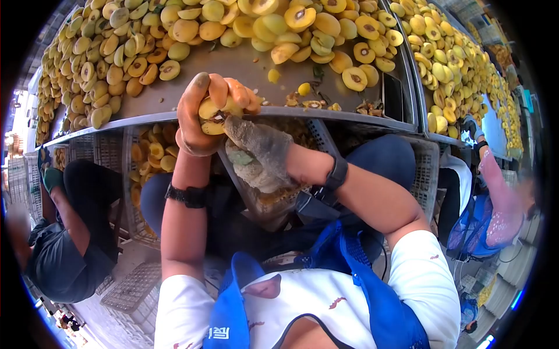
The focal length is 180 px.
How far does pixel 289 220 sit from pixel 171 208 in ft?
1.439

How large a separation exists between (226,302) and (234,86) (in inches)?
11.95

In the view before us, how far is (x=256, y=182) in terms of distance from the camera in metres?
0.264

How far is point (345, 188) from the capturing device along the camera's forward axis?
0.848 ft

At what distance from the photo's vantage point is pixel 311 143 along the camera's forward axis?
718 mm

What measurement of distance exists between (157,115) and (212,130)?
23.9cm

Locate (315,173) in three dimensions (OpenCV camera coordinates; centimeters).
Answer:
(5.8, 0.0, 24.7)

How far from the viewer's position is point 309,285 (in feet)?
0.771

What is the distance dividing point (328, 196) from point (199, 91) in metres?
0.226

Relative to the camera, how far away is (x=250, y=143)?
0.755ft

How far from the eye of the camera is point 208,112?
22.0 centimetres

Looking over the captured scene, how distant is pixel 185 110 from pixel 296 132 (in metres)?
0.514

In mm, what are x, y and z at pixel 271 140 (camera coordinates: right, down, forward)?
(-3, -42, 229)

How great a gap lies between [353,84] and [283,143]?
1.071 feet

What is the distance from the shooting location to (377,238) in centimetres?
38.0

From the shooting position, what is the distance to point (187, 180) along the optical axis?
0.271 metres

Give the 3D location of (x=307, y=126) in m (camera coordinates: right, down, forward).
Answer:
(0.136, -0.191, 0.706)

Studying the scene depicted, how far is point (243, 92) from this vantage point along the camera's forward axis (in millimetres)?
207

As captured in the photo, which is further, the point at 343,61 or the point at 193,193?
the point at 343,61
